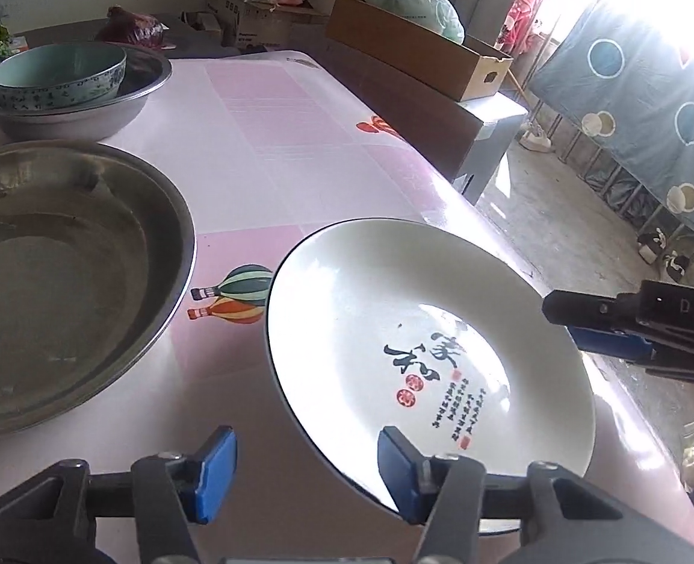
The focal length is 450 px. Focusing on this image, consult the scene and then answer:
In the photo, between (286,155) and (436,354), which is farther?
(286,155)

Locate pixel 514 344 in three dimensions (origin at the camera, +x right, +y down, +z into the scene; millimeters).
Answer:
(103, 36, 260)

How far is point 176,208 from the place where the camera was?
0.22m

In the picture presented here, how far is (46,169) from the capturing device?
21.8 centimetres

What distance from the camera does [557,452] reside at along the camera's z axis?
20.1cm

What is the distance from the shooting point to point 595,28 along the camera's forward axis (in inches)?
70.79

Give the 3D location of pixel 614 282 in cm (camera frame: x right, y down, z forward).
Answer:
(104.2, -2.4, 152.9)

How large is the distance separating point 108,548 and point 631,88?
8.210 ft

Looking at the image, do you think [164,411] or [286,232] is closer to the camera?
[164,411]

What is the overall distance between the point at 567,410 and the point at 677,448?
1381 millimetres

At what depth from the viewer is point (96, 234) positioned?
0.732 ft

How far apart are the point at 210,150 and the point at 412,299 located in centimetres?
19.5

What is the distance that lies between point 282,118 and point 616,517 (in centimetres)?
40.9

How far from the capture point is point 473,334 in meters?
0.27

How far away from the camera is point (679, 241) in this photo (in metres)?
1.76

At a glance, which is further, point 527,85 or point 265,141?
point 527,85

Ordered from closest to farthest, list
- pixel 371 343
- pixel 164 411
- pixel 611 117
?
pixel 164 411 → pixel 371 343 → pixel 611 117

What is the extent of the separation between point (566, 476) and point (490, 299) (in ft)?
0.65

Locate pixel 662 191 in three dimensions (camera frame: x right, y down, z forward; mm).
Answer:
(1574, -494, 1805)

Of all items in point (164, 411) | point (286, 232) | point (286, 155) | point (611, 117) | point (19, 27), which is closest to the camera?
point (164, 411)

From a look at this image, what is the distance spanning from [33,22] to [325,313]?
1863mm

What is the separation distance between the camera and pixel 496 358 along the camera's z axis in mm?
258

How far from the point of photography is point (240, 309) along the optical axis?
23.1 centimetres
